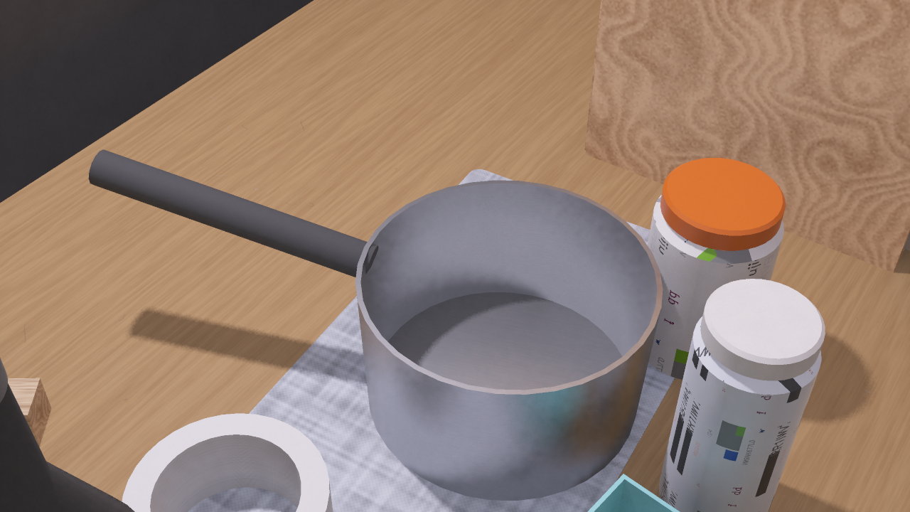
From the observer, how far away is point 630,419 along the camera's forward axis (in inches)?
24.66

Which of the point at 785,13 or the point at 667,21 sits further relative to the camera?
the point at 667,21

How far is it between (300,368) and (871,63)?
0.400 meters

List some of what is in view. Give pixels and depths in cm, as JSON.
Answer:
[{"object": "pot", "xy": [473, 321], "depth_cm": 70.5}]

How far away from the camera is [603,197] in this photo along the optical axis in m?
0.806

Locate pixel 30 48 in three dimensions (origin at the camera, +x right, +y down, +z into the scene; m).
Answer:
(-0.342, -0.168, 0.879)

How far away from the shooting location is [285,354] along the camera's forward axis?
0.689 metres

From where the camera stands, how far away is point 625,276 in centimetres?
65.4

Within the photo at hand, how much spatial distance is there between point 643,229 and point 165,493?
0.381m

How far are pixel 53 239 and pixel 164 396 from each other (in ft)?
0.581

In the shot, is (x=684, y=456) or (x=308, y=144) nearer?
(x=684, y=456)

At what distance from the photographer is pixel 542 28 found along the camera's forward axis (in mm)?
979

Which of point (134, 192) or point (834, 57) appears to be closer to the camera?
point (134, 192)

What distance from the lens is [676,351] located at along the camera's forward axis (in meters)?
0.654

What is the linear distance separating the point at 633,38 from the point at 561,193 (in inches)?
6.30

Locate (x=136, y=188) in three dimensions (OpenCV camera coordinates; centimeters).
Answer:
(-18.4, -3.9, 62.9)

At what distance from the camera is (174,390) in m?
0.667

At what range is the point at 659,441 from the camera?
0.641 m
